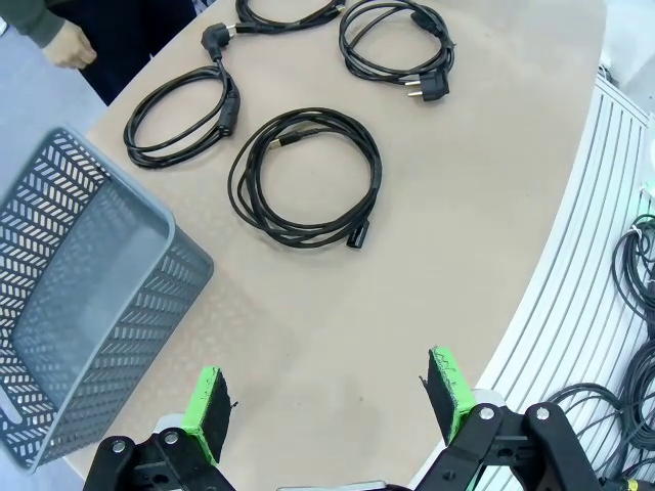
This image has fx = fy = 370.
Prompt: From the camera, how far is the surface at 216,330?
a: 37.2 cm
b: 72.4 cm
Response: a

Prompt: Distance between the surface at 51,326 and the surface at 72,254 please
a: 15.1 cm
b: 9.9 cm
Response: b

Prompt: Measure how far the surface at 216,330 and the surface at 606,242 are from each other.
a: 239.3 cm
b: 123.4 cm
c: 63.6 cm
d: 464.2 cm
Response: c

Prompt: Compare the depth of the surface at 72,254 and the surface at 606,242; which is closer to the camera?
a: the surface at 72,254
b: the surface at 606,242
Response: a

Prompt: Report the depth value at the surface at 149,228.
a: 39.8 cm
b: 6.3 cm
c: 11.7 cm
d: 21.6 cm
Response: a

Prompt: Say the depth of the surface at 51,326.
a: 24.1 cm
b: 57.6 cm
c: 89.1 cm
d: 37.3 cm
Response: d

